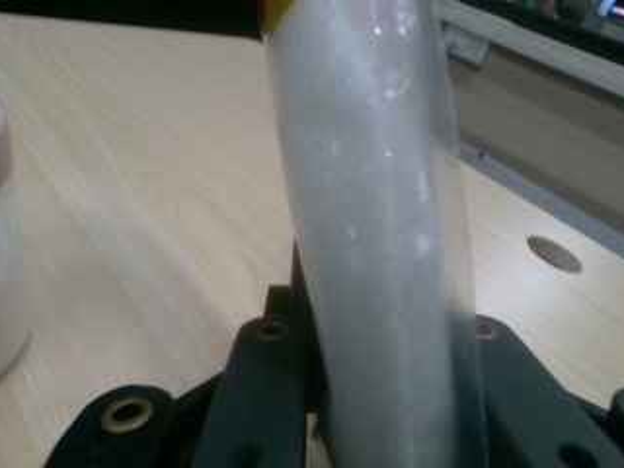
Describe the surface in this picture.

It is a light wood-grain tabletop with a round hole in it.

At what distance from the camera does the surface at (x=24, y=410) appear?

15.0 centimeters

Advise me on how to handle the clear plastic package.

Grip gently to avoid tearing it.

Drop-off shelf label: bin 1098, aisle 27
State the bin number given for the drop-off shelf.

The drop-off shelf's bin number is 1098.

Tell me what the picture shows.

A black gripper is holding a clear plastic package with whitish contents above a light wooden table, with part of a pale object at the left edge.

